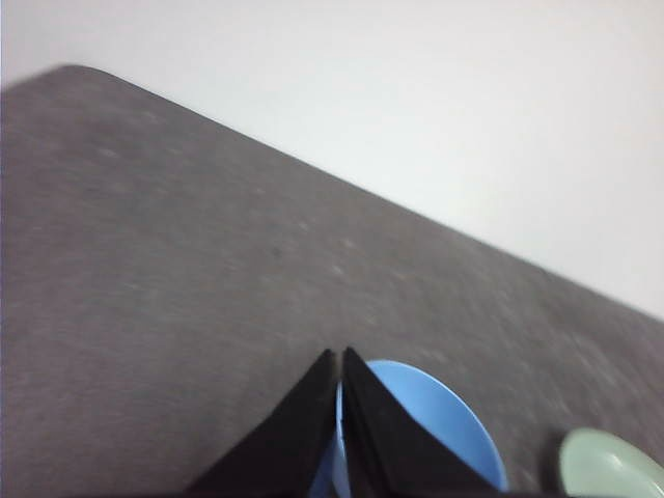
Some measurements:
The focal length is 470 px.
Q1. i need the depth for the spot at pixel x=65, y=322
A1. 0.331 metres

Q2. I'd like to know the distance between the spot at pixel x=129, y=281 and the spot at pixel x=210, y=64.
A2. 0.397 metres

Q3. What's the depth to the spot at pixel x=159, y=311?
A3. 0.377 metres

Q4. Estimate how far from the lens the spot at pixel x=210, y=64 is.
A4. 0.663 metres

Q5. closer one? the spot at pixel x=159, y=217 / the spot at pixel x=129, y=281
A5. The spot at pixel x=129, y=281

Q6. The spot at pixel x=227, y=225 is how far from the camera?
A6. 0.515 metres

